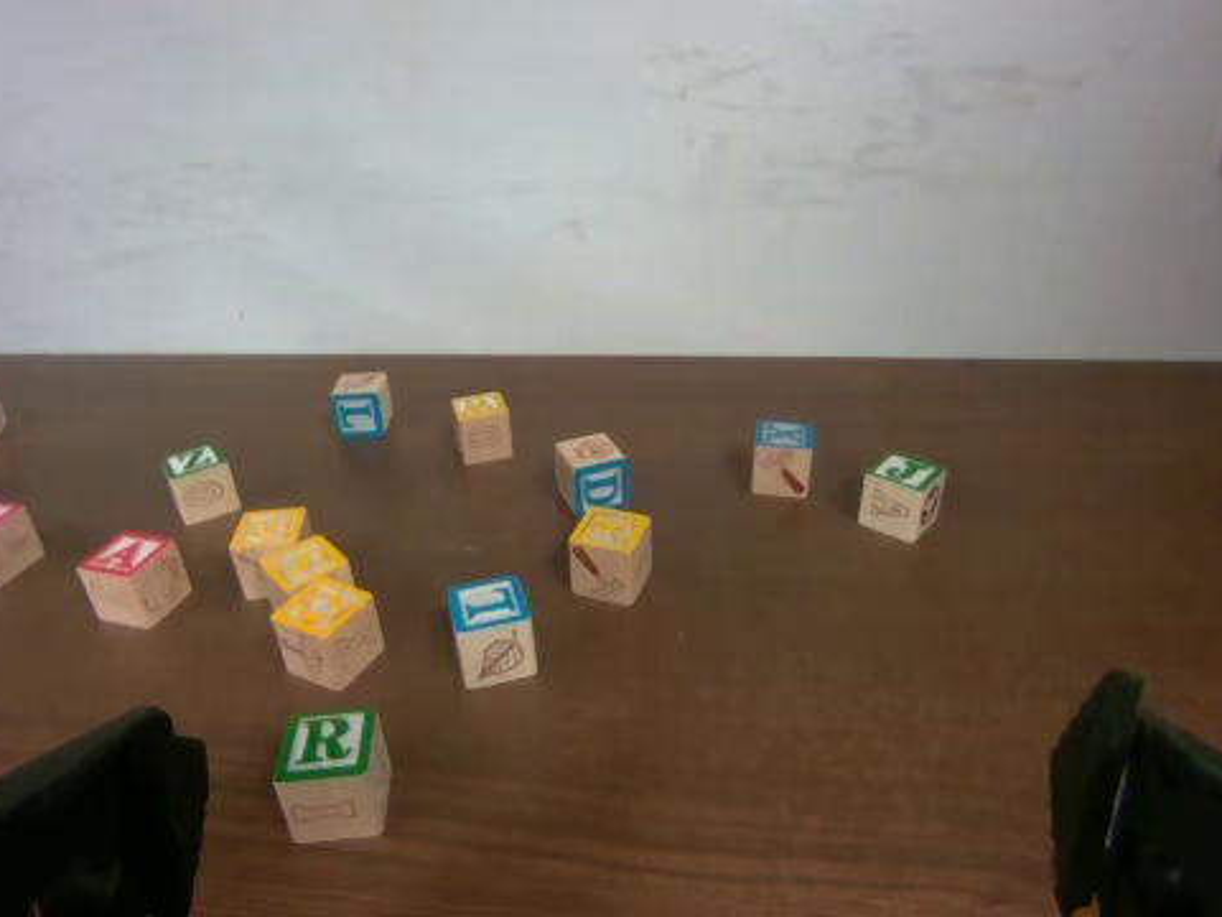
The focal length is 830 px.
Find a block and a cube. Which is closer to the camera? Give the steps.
Block: pixel (329, 780), depth ≈ 26.7 cm
Cube: pixel (487, 602), depth ≈ 33.7 cm
Depths: 26.7 < 33.7
Closer: block
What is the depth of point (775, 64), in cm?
53.5
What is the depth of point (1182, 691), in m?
0.323
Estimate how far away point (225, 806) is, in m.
0.292
